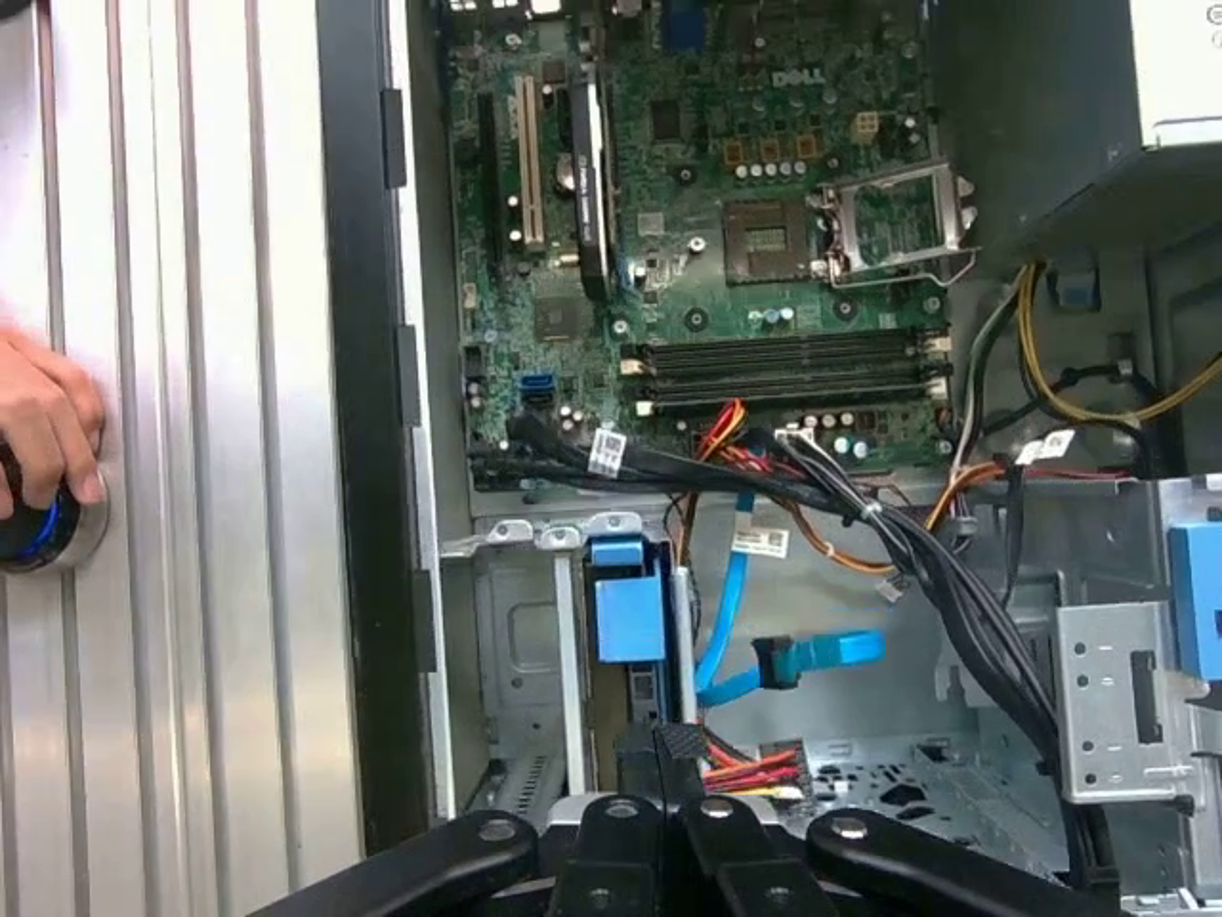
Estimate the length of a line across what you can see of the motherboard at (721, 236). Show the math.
Real size ≈ 24.5 cm
Opposite edges: (459, 236), (955, 236)
Apparent size = 955 - 459 = 496 px
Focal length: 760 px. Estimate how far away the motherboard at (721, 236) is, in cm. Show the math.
Distance from the camera = focal length × real size / apparent size = 760 × 24.5 / 496 = 37.5 cm
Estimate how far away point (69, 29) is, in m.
0.43
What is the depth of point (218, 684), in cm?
41.2
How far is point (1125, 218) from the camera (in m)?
0.31
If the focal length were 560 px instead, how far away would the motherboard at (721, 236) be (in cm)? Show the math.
Distance from the camera = focal length × real size / apparent size = 560 × 24.5 / 496 = 27.7 cm
